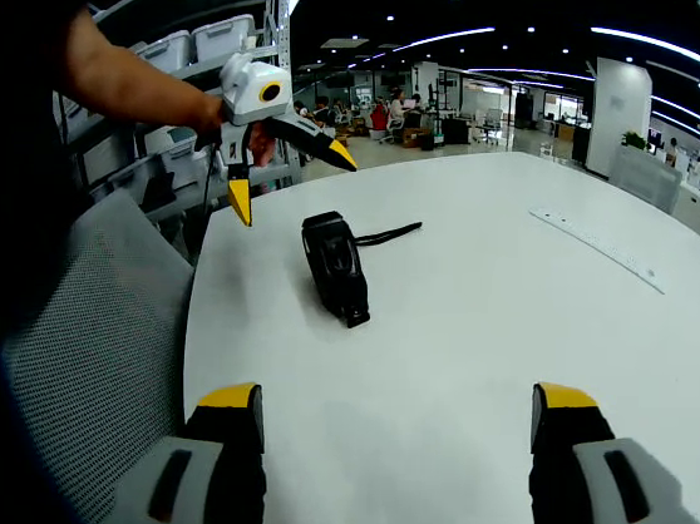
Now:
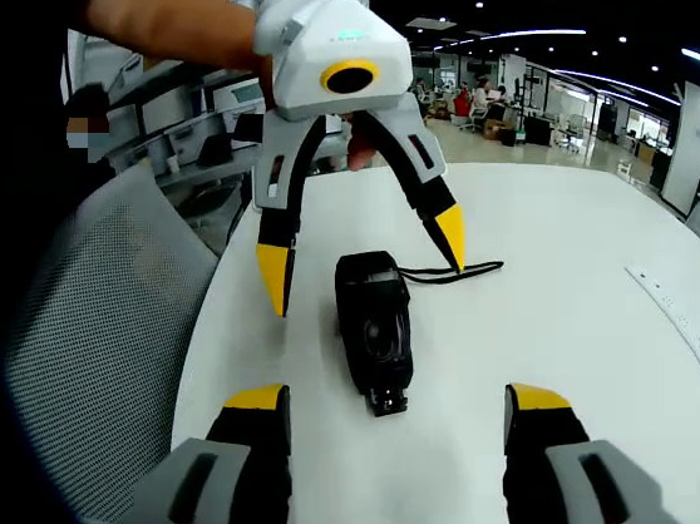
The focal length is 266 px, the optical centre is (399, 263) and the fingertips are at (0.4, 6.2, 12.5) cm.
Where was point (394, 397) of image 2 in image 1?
[359, 308]
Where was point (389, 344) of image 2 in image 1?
[346, 258]
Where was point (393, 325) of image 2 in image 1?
[347, 248]
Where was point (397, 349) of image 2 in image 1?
[352, 266]
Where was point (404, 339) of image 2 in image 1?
[356, 261]
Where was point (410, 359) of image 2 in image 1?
[364, 279]
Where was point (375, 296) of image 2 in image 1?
[331, 233]
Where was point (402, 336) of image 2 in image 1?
[354, 259]
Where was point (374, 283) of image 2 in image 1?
[330, 224]
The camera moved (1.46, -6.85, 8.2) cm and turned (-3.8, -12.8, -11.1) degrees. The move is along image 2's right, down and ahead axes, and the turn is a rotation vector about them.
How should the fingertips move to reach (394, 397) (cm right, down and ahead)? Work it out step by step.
Same point in image 1: (359, 308)
Lens distortion: too large to triangulate
Estimated depth ≈ 16.5 cm
Right of the camera ≈ -0.3 cm
Down from the camera ≈ 9.2 cm
Offset = (right, down, depth) - fingertips = (-0.3, 9.2, 16.5) - (0.4, 6.2, 12.5) = (-0.7, 3.0, 4.0) cm
If I closed now, would that point be between the fingertips? no
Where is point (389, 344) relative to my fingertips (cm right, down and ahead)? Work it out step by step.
Same point in image 1: (346, 258)
Lens distortion: small
Without the rotation = (346, 258) rotated by (3.8, 12.8, 11.1) degrees = (409, 236)
Disparity in y = 236 - 344 = -108 px
Pixels from centre = 236 - 263 = -27 px
Depth = (focal length · move down - pixels from centre · move ahead) / disparity = (266 · (-6.85) - (-27) · 8.2) / (-108) = (-1822.1 - (-221.4)) / (-108) = -1600.7 / (-108) = 14.8 cm
Right of the camera ≈ -0.6 cm
Down from the camera ≈ 4.7 cm
Offset = (right, down, depth) - fingertips = (-0.6, 4.7, 14.8) - (0.4, 6.2, 12.5) = (-1.0, -1.5, 2.3) cm
If I closed now, would that point be between the fingertips? no
